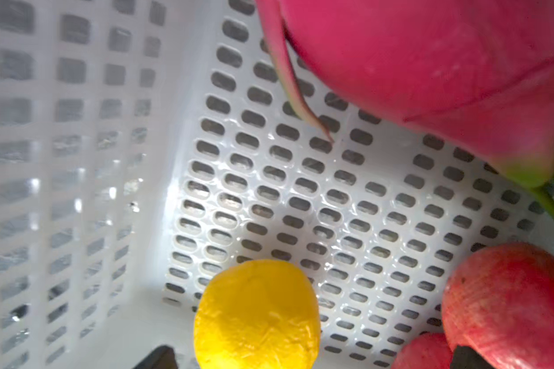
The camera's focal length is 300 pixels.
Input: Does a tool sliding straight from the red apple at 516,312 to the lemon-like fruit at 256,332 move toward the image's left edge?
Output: yes
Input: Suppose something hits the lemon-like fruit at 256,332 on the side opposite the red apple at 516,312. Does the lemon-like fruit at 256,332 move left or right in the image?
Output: right
